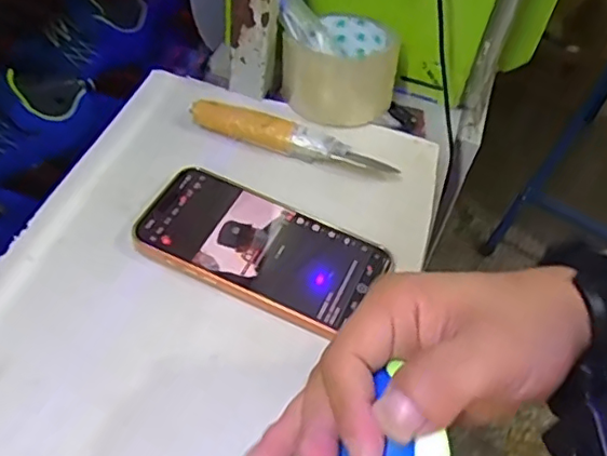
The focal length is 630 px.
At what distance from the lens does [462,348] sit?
232mm

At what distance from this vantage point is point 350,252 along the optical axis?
16.57 inches

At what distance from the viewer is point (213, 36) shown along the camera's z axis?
60.2cm

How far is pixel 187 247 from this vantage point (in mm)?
407

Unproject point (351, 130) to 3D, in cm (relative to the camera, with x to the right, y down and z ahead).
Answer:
(3.9, -7.8, 50.1)

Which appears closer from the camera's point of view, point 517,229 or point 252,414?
point 252,414

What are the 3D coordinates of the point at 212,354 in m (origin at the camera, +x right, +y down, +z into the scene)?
(-0.054, 0.076, 0.372)

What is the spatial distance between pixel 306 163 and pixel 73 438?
0.825 feet

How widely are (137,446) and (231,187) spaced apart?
0.186 metres

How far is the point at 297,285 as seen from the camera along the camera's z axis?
397 mm

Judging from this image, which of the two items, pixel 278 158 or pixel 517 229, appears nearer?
pixel 278 158

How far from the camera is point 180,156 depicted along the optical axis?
475 millimetres

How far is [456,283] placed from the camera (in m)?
0.259

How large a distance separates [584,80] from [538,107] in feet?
0.564

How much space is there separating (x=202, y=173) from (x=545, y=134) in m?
1.477

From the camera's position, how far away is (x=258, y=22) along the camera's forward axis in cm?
47.0

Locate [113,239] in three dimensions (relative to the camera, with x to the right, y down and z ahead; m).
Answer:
(-0.126, 0.008, 0.414)

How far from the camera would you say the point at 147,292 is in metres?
0.396

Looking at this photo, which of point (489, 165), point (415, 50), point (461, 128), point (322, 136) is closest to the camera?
point (322, 136)

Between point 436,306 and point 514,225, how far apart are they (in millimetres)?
1159

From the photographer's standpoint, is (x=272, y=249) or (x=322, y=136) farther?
(x=322, y=136)

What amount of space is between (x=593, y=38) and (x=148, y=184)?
1662 mm

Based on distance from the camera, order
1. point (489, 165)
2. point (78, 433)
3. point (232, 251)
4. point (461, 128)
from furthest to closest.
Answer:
point (489, 165) > point (461, 128) > point (232, 251) > point (78, 433)
